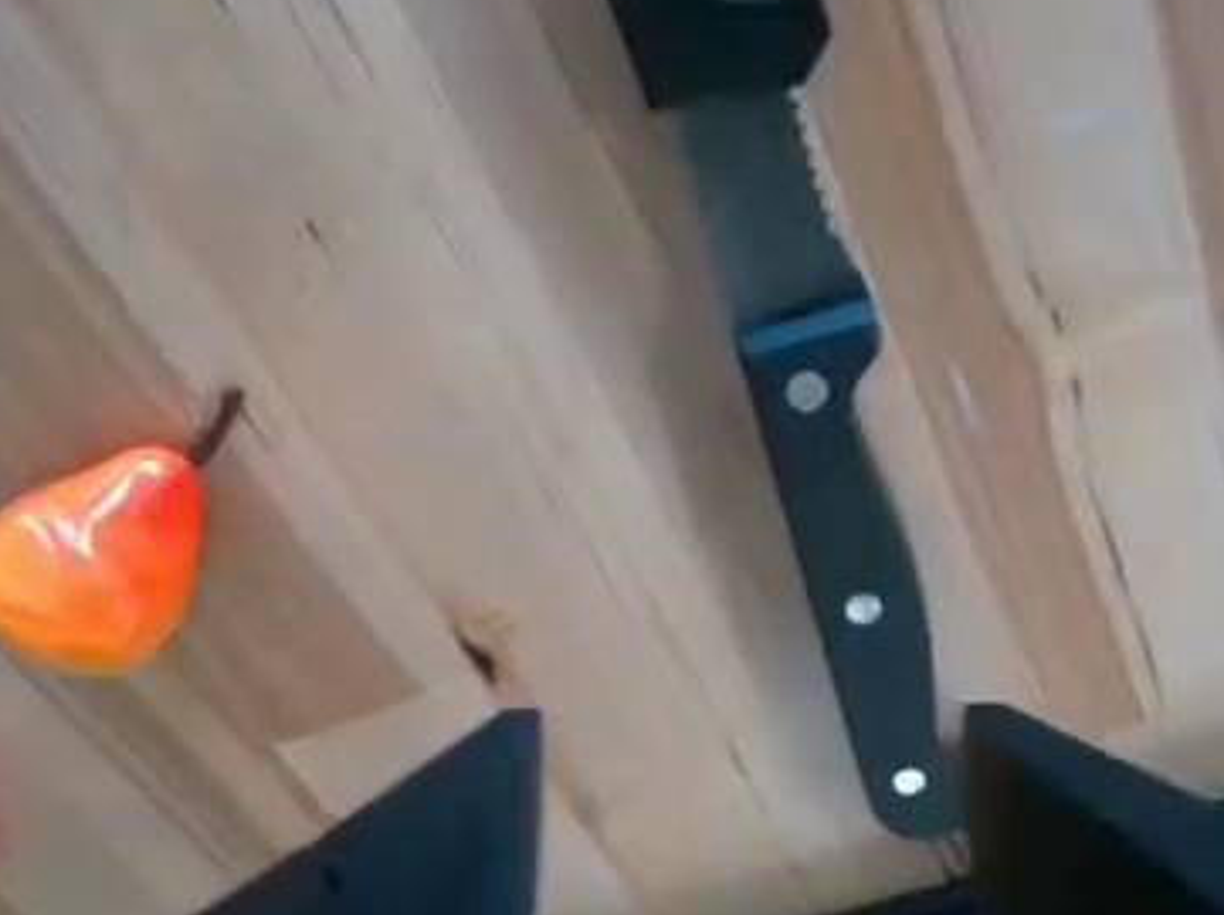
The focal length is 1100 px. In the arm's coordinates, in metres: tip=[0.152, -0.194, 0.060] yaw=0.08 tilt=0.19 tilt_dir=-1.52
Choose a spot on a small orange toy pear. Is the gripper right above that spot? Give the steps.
Small orange toy pear: pixel (86, 557)
Going straight down, the gripper lands at: (741, 432)
Gap right in the picture ≈ -0.096 m
Gap up in the picture ≈ -0.010 m
Picture right, in the arm's axes = (cos(yaw), sin(yaw)) = (cos(0.08), sin(0.08)) = (0.997, 0.080)
Picture up, in the arm's axes = (-sin(yaw), cos(yaw)) = (-0.080, 0.997)
Move = gap right × picture right + gap up × picture up = -0.096 × (0.997, 0.080) + (-0.010) × (-0.080, 0.997) = (-0.095, -0.018) m
Target = tip + move = (0.152, -0.194) + (-0.095, -0.018) = (0.057, -0.212) m
Length of the move = √((-0.095)² + (-0.018)²) = 0.097 m
Lined up (within 0.02 m)? 0.097 ≥ 0.02, so no
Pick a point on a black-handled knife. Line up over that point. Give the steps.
Black-handled knife: pixel (822, 506)
Going straight down, the gripper lands at: (741, 432)
Gap right in the picture ≈ 0.012 m
Gap up in the picture ≈ -0.006 m
Picture right, in the arm's axes = (cos(yaw), sin(yaw)) = (cos(0.08), sin(0.08)) = (0.997, 0.080)
Picture up, in the arm's axes = (-sin(yaw), cos(yaw)) = (-0.080, 0.997)
Move = gap right × picture right + gap up × picture up = 0.012 × (0.997, 0.080) + (-0.006) × (-0.080, 0.997) = (0.012, -0.005) m
Target = tip + move = (0.152, -0.194) + (0.012, -0.005) = (0.164, -0.199) m
Length of the move = √(0.012² + (-0.005)²) = 0.013 m
Lined up before the move (within 0.02 m)? 0.013 < 0.02, so yes
